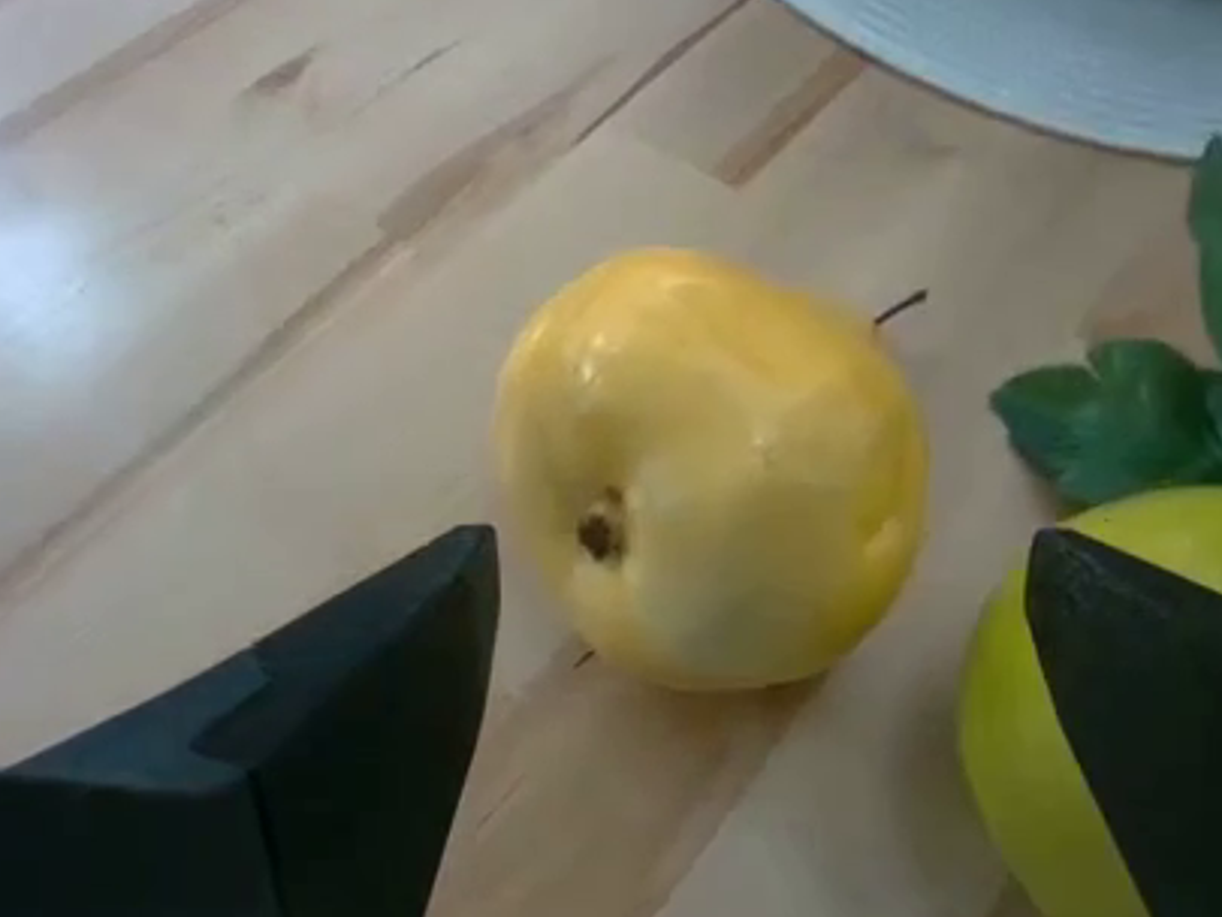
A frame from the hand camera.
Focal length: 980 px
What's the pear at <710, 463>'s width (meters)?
0.07 m.
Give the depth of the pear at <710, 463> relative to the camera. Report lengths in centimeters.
15 cm.
